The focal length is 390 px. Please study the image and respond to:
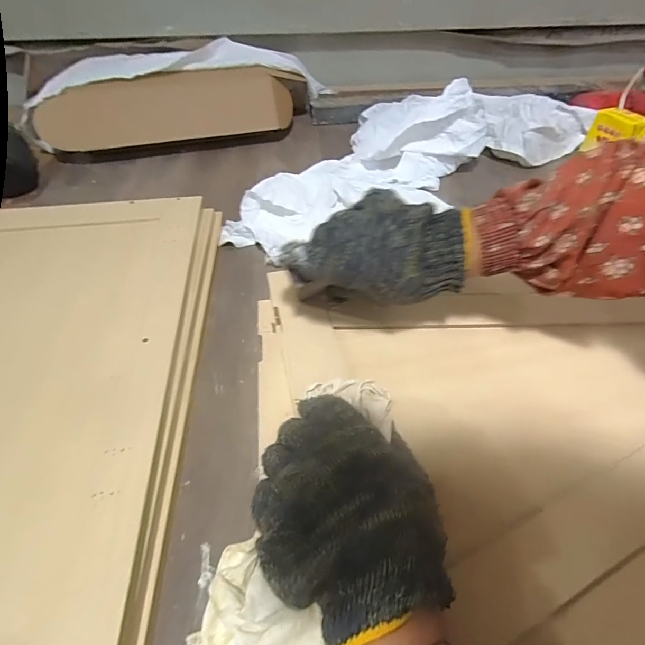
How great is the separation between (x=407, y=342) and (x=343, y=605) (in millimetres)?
216

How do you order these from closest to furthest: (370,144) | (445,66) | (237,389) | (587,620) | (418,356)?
(587,620), (418,356), (237,389), (370,144), (445,66)

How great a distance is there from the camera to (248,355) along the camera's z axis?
0.407m

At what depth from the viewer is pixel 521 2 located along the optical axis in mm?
1068

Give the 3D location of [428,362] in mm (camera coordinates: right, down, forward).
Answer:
(93, 36, 339)

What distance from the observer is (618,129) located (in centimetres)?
59.1

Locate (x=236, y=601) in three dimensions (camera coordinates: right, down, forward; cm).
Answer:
(-4.6, 14.8, 20.4)

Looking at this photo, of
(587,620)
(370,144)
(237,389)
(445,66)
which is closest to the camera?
(587,620)

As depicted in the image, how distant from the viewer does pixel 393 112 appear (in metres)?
0.692

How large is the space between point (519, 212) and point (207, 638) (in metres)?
0.325

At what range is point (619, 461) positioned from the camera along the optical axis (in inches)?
10.73

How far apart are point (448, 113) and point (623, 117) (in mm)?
264

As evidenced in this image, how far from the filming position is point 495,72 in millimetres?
1041

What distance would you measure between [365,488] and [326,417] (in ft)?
0.159

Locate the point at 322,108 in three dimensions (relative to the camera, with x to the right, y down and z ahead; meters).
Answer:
(0.001, -0.462, 0.831)

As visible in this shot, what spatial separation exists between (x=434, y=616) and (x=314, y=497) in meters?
0.074

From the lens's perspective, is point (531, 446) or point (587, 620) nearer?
point (587, 620)

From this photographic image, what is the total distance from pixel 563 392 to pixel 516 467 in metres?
0.088

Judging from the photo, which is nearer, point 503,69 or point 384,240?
point 384,240

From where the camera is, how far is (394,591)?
176 mm

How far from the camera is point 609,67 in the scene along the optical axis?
3.483 ft

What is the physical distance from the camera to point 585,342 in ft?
1.126
